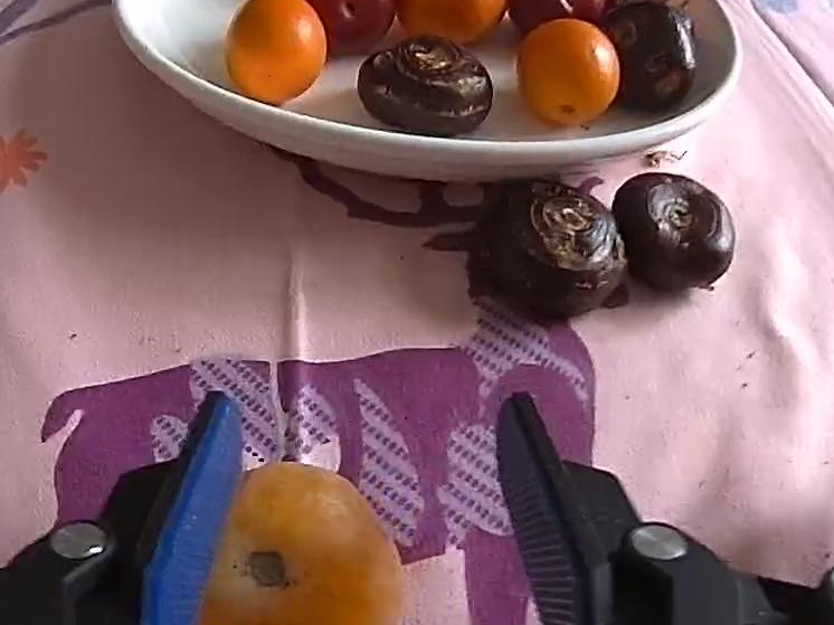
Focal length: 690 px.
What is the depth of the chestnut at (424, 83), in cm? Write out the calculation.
Real span ≈ 4.4 cm
Endpoints: (358, 75), (493, 93)
Span in the image = √((493 - 358)² + (93 - 75)²) = 136 px
Depth = focal length × real span / span in the image = 690 × 4.4 / 136 = 22.3 cm
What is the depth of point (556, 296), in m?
0.177
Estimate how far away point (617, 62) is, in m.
0.216
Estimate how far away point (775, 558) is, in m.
0.135
